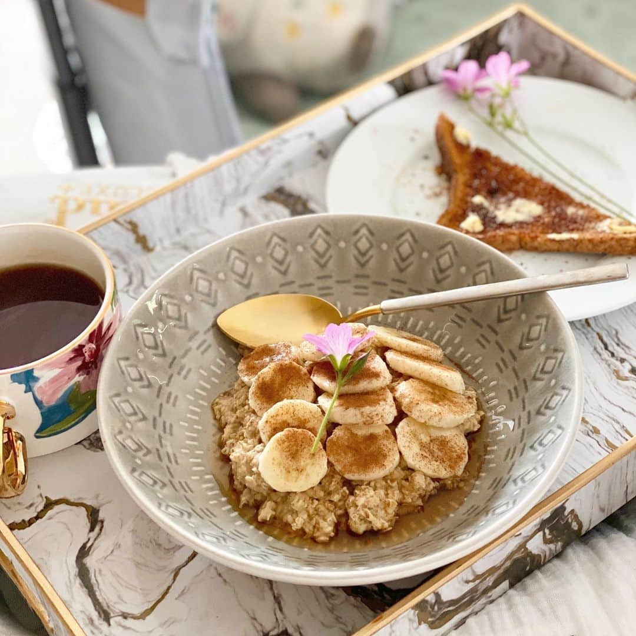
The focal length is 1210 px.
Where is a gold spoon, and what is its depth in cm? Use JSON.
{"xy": [321, 311], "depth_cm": 59.0}
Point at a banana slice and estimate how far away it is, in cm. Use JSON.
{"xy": [434, 403], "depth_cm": 52.0}
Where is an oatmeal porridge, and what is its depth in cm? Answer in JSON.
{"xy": [357, 440], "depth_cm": 51.4}
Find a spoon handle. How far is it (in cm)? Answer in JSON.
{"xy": [507, 287], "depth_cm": 55.1}
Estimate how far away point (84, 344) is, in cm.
53.2
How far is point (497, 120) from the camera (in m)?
0.741
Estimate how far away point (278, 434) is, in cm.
50.8
